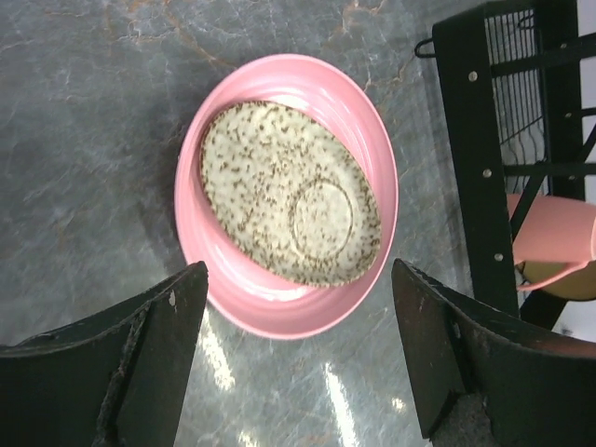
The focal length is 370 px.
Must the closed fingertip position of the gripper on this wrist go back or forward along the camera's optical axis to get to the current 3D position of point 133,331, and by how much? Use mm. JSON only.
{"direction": "back", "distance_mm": 64}

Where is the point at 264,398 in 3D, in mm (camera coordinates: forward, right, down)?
(283, -31, 135)

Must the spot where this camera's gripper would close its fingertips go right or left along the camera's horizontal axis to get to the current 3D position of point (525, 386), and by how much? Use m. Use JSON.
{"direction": "right", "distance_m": 0.038}

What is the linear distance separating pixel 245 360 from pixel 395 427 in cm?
22.9

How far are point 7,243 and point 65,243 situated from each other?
0.02 meters

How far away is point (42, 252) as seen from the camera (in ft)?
0.61

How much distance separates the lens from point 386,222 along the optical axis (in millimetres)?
326

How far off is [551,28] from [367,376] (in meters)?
0.53

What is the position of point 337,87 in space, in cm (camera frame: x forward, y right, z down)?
(27.8, 2.6, -10.5)

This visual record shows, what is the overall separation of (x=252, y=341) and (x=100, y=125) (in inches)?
6.94

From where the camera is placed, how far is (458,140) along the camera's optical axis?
0.38 meters

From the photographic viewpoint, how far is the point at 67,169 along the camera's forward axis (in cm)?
19.1

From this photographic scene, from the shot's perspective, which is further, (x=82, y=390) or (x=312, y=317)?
(x=312, y=317)

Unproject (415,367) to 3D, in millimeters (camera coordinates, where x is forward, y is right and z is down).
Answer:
(117, 36, 46)

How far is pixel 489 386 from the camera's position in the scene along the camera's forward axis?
0.232ft

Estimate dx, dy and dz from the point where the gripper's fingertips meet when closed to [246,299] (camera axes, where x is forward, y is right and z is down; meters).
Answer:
(0.100, -0.037, 0.033)

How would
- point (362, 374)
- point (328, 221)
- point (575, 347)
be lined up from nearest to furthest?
point (575, 347) < point (328, 221) < point (362, 374)

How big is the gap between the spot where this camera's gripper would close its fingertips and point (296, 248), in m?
0.13

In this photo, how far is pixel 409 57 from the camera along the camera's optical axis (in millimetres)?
369

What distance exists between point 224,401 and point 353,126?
0.23 metres

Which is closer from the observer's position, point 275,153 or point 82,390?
point 82,390

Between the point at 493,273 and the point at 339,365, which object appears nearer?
the point at 339,365

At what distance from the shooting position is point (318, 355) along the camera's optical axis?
0.32 meters

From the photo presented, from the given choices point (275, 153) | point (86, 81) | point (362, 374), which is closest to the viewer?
point (86, 81)

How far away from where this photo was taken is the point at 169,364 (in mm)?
108

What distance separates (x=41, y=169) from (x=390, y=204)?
254 mm

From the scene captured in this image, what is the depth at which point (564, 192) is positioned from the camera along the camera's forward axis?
1.864 ft
